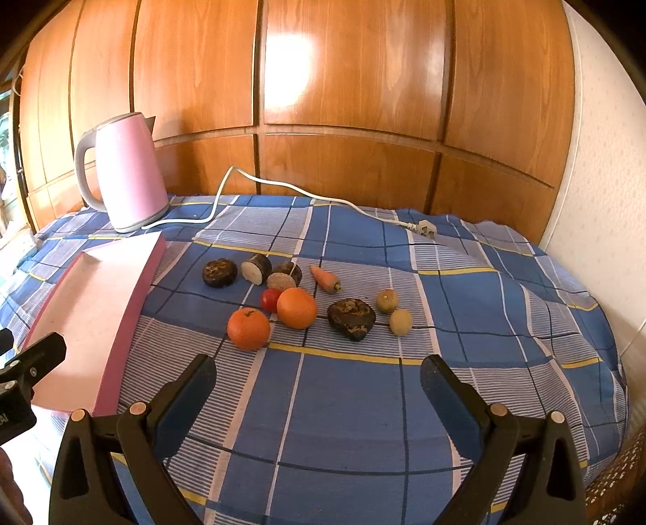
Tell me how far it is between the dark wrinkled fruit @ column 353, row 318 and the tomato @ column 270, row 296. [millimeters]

88 millimetres.

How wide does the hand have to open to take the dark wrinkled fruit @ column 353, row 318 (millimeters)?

45 millimetres.

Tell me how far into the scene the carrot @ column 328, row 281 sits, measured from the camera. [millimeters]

285 millimetres.

